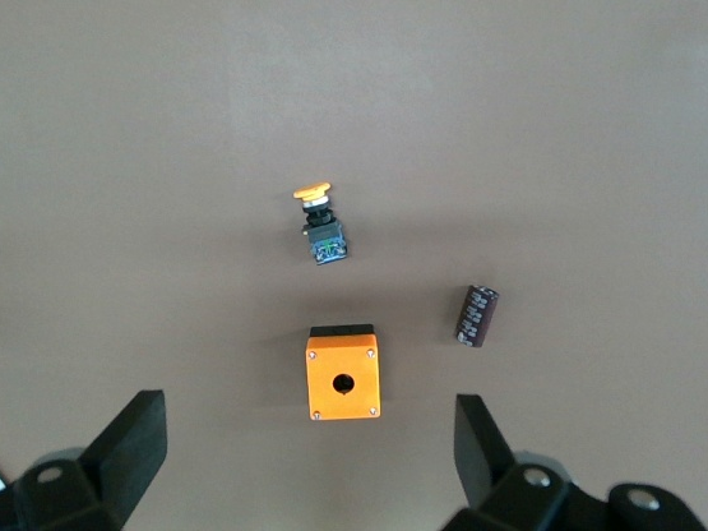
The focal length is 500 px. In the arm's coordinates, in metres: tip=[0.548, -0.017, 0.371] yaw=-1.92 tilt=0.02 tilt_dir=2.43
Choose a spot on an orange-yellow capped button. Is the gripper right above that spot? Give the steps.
Orange-yellow capped button: pixel (320, 226)
Where the gripper would land: (336, 239)
Gap right in the image ≈ -0.016 m
Gap up in the image ≈ 0.013 m
Image right, in the arm's axes = (cos(yaw), sin(yaw)) = (cos(-1.92), sin(-1.92)) = (-0.342, -0.940)
Image up, in the arm's axes = (-sin(yaw), cos(yaw)) = (0.940, -0.342)
Move = gap right * image right + gap up * image up = -0.016 * (-0.342, -0.940) + 0.013 * (0.940, -0.342) = (0.018, 0.011) m
Goal = tip + move = (0.548, -0.017) + (0.018, 0.011) = (0.566, -0.006) m
Length of the move = sqrt(0.018^2 + 0.011^2) = 0.021 m
Lined up (within 0.02 m)? 0.021 >= 0.02, so no
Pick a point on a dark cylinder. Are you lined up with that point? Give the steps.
Dark cylinder: pixel (479, 315)
Where the gripper would land: (336, 239)
Gap right in the image ≈ 0.149 m
Gap up in the image ≈ -0.085 m
Image right, in the arm's axes = (cos(yaw), sin(yaw)) = (cos(-1.92), sin(-1.92)) = (-0.342, -0.940)
Image up, in the arm's axes = (-sin(yaw), cos(yaw)) = (0.940, -0.342)
Move = gap right * image right + gap up * image up = 0.149 * (-0.342, -0.940) + (-0.085) * (0.940, -0.342) = (-0.131, -0.111) m
Goal = tip + move = (0.548, -0.017) + (-0.131, -0.111) = (0.417, -0.128) m
Length of the move = sqrt((-0.131)^2 + (-0.111)^2) = 0.172 m
Lined up (within 0.02 m)? 0.172 >= 0.02, so no
